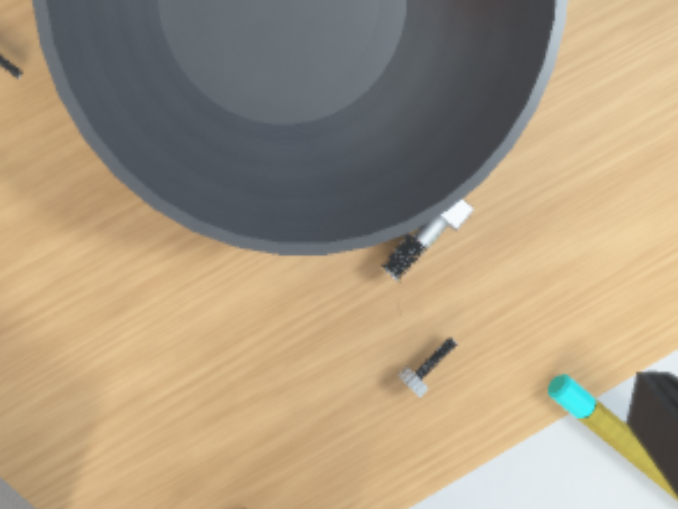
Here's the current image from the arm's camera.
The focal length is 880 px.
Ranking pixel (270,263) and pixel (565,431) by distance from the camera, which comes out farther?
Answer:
My answer is pixel (565,431).
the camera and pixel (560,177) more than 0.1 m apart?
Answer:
Yep.
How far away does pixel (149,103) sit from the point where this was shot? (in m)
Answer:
It's roughly 0.217 m from the lens.
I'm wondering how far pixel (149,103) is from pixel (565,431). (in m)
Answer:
I get 0.166 m.
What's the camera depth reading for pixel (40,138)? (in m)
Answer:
I'd estimate 0.225 m.
